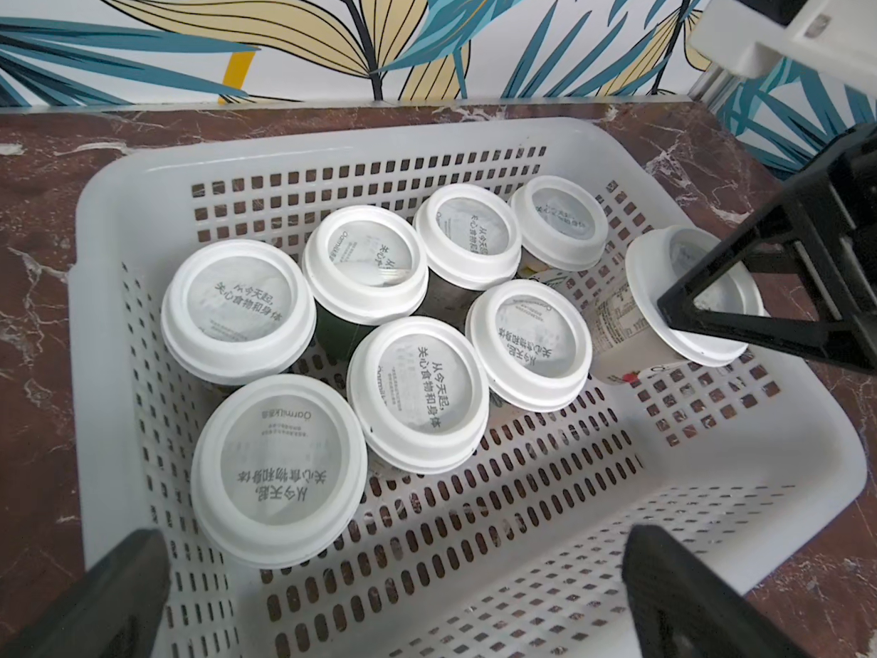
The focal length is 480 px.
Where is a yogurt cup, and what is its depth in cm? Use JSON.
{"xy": [279, 462], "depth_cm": 20.2}
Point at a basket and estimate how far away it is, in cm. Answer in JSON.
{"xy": [464, 599], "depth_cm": 25.1}
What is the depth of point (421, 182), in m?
0.324
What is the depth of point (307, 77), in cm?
47.6
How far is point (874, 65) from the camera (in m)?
0.176
